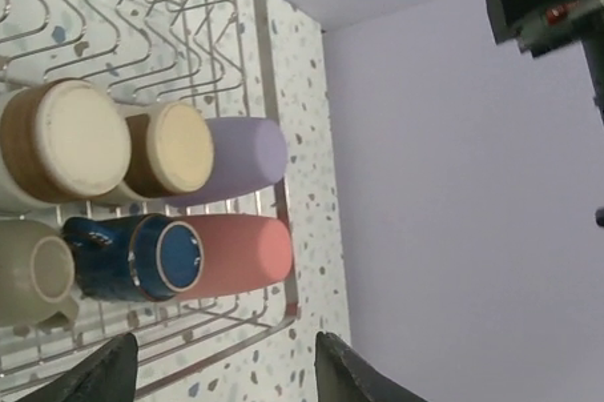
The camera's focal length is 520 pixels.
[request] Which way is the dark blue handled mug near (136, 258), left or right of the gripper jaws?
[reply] Going by the photo, left.
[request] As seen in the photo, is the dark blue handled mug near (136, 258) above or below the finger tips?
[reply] In the photo, the dark blue handled mug near (136, 258) is above the finger tips.
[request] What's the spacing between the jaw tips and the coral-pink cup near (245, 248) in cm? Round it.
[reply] The coral-pink cup near (245, 248) is 26 cm away.
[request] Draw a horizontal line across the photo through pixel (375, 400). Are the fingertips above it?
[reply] Yes.
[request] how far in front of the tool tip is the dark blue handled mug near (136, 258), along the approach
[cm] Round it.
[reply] That'd be 15 cm.
